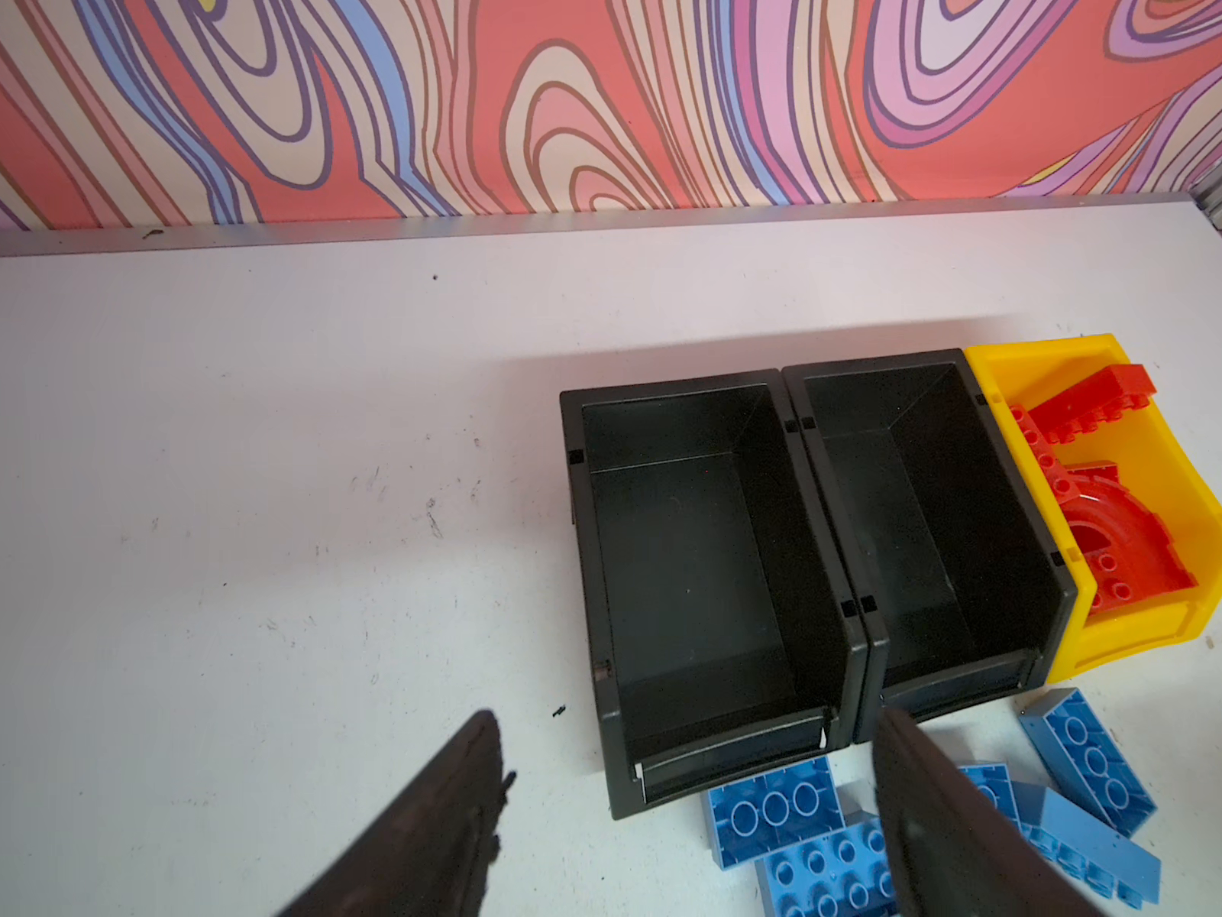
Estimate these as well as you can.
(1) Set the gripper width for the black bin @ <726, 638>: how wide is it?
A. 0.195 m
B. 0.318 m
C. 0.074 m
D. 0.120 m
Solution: D. 0.120 m
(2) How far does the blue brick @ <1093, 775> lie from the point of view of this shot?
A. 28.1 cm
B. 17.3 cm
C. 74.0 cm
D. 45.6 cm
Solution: A. 28.1 cm
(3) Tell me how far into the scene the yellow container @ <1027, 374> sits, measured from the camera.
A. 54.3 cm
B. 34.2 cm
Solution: B. 34.2 cm
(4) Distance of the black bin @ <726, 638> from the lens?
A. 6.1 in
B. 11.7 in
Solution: B. 11.7 in
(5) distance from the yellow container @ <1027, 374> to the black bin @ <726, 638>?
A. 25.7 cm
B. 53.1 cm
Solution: A. 25.7 cm
